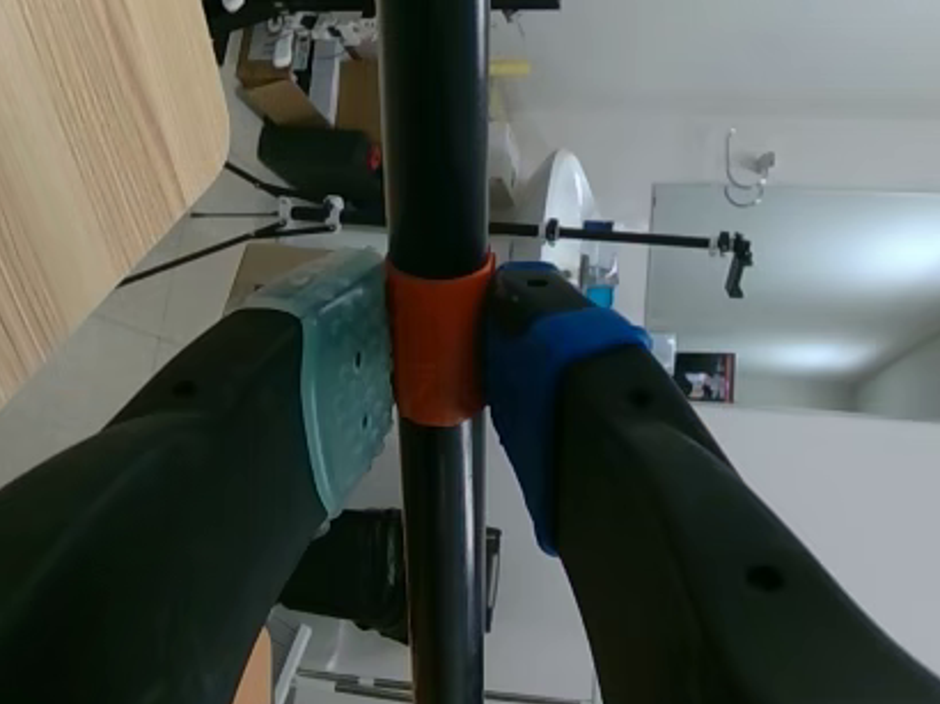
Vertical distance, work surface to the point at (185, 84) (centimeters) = 0.0
